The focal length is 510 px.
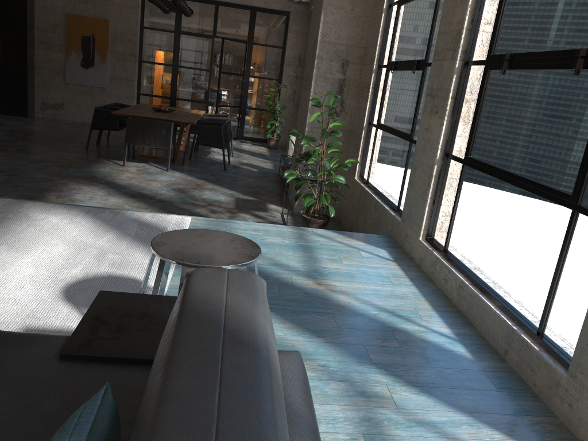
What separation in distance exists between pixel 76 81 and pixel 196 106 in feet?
8.99

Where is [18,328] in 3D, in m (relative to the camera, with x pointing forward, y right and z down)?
(2.18, -1.18, 0.46)

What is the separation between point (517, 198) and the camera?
2664 mm

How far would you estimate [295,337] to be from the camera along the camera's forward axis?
2.44 metres

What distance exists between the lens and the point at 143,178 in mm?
7236

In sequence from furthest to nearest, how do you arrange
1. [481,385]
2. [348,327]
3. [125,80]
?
1. [125,80]
2. [348,327]
3. [481,385]

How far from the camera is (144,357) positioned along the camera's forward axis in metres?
1.41

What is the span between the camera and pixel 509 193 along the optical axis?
2746mm

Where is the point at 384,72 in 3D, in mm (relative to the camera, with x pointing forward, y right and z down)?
(5390, 957, -1571)

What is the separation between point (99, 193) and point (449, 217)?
434 centimetres

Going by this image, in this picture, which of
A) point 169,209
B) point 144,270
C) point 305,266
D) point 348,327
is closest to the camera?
point 348,327

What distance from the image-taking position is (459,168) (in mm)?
3388

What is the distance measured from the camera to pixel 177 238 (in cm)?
213

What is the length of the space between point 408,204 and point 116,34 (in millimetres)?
9865

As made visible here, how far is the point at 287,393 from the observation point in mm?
1345

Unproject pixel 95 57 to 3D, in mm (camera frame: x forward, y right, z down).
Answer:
(11623, -4528, -3716)

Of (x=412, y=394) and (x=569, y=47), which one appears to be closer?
(x=412, y=394)

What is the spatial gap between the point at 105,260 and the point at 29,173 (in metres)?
4.37

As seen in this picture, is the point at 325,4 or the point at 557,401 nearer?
the point at 557,401

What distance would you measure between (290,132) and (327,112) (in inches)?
58.6

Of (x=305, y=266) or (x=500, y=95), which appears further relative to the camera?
(x=305, y=266)

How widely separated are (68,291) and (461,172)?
245 centimetres

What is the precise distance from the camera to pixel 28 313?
2.31 meters
